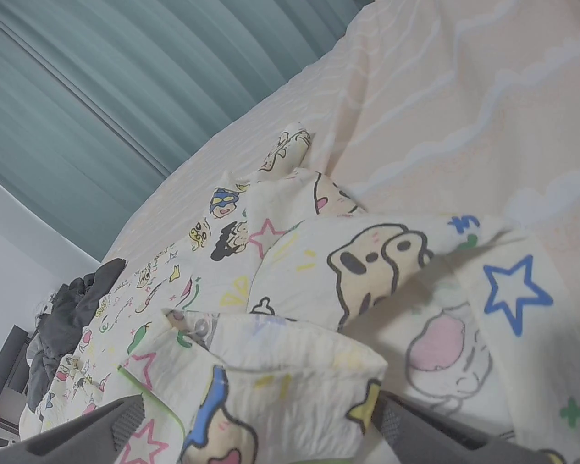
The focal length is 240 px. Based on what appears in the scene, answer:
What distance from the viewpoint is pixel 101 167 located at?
5.019ft

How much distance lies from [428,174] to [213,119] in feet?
5.108

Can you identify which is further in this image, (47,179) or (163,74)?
(47,179)

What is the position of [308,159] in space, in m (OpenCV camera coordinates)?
(0.018, -0.066, 0.222)

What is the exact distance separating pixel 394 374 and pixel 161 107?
1.752 m

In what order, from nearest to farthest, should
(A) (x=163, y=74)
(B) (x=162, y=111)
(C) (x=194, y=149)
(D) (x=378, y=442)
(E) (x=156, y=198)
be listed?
(D) (x=378, y=442)
(E) (x=156, y=198)
(A) (x=163, y=74)
(B) (x=162, y=111)
(C) (x=194, y=149)

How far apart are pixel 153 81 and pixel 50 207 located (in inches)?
67.63

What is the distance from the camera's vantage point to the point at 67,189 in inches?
62.40

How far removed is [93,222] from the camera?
72.45 inches

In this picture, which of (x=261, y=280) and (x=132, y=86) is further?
(x=132, y=86)

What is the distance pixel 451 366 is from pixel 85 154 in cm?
223.2

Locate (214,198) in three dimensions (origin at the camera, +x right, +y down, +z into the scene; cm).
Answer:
(-8.5, -4.0, 26.8)

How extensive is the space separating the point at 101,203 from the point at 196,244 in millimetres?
2156

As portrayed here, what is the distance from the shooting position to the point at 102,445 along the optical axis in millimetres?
39

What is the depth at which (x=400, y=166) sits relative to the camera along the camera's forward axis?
161 millimetres

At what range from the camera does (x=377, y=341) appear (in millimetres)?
92

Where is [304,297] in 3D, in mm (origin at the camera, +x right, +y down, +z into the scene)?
(7, 28, 101)

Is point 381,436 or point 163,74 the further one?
point 163,74

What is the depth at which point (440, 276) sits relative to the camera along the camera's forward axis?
0.300 ft

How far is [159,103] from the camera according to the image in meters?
1.325

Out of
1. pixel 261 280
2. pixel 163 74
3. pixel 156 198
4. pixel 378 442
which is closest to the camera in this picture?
pixel 378 442

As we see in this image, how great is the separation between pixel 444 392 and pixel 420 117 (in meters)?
0.192

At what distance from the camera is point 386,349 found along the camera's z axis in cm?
8.8
